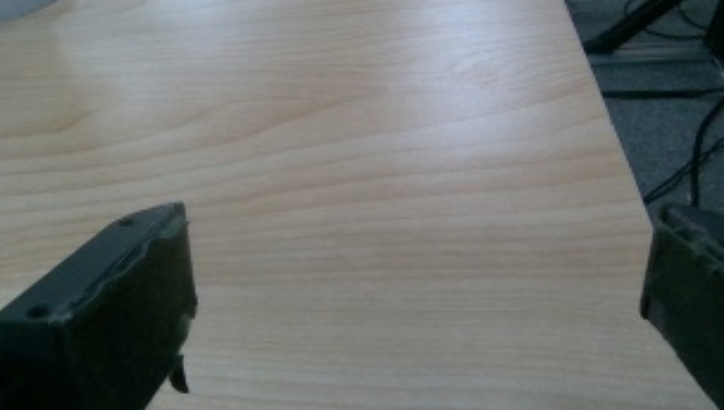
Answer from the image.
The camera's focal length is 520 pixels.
am i right that point column 298, row 51 is further from camera than point column 146, row 196
Answer: yes
am i right that point column 460, row 39 is further from camera than point column 487, row 227
Answer: yes
am i right that point column 479, row 25 is further from camera than point column 494, row 401
Answer: yes
how far away is point column 215, row 253 from the camera in this shot
Answer: approximately 15.7 cm
How much is the distance from point column 298, row 51 to point column 215, row 253?
Answer: approximately 11.2 cm
